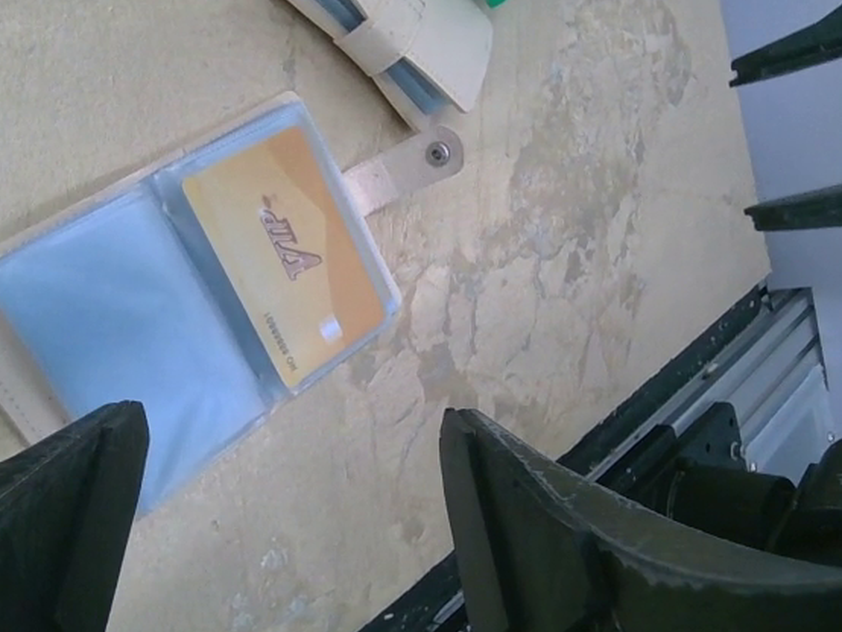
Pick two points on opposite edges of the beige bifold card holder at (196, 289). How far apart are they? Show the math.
Physical size ≈ 9.9 cm
Edge pixels: (151, 165), (310, 384)
Size in the image = sqrt((310 - 151)^2 + (384 - 165)^2) = 271 px
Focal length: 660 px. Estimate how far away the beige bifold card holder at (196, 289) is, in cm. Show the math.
Distance from the camera = focal length * physical size / size in the image = 660 * 9.9 / 271 = 24.1 cm
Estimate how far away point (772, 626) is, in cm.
4.5
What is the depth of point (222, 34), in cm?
25.5
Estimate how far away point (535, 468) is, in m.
0.102
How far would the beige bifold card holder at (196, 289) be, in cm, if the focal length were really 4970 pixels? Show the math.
Distance from the camera = focal length * physical size / size in the image = 4970 * 9.9 / 271 = 181.6 cm
